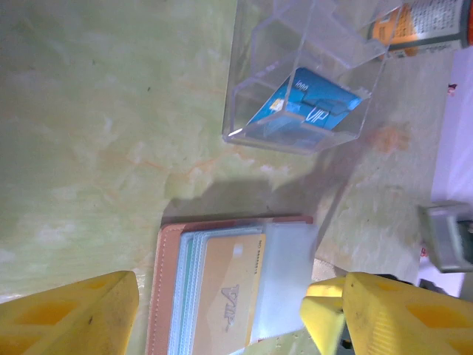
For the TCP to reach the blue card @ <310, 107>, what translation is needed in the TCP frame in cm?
right by 4.8 cm, up by 1.7 cm and forward by 13.1 cm
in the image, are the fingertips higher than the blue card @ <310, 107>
no
